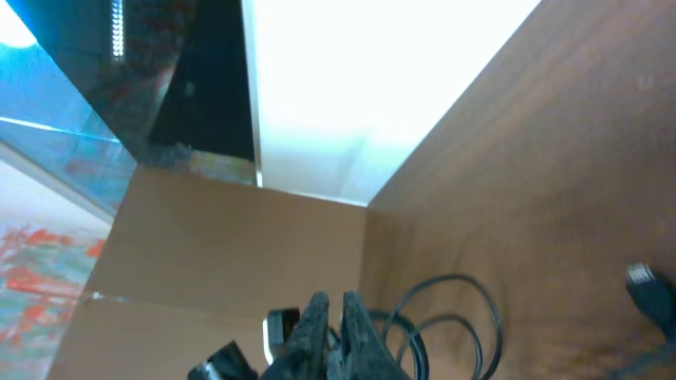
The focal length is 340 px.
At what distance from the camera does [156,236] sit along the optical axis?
98.2 centimetres

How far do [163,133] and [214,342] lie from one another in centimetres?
61.1

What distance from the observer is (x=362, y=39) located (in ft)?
1.706

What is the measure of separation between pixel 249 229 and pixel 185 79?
475 mm

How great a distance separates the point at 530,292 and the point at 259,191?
0.889 metres

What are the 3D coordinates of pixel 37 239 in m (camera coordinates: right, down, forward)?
(-1.689, 0.287, 1.927)

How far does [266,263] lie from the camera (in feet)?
3.358

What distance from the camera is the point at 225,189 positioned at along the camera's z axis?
3.563 ft

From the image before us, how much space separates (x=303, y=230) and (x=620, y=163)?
2.930 ft

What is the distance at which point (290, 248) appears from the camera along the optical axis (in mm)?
1058

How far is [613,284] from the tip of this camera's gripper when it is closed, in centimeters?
27.3

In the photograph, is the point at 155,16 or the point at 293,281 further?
the point at 293,281

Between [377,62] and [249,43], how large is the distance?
0.698 ft

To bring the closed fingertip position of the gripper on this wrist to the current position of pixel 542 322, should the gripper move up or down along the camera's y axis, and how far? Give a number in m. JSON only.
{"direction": "down", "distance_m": 0.091}

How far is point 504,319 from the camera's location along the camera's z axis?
0.373m

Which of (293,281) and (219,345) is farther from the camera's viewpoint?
(293,281)

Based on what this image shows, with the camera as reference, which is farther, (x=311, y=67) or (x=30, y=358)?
(x=30, y=358)

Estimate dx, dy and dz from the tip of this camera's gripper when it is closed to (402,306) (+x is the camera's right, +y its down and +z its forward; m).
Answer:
(0.130, 0.193, 0.564)

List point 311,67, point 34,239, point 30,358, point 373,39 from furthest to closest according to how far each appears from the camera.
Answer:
point 34,239
point 30,358
point 311,67
point 373,39

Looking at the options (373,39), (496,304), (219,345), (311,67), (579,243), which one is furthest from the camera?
(219,345)

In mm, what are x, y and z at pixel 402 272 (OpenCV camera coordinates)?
(137, 172, 698)

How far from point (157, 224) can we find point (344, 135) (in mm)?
623

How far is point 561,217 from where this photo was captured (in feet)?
1.059

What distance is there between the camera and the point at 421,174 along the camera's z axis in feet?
2.309

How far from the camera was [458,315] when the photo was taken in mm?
463

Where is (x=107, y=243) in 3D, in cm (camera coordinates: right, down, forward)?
(-63.6, 15.3, 94.9)

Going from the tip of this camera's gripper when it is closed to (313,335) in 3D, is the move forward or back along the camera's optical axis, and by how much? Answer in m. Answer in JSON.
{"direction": "back", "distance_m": 0.026}
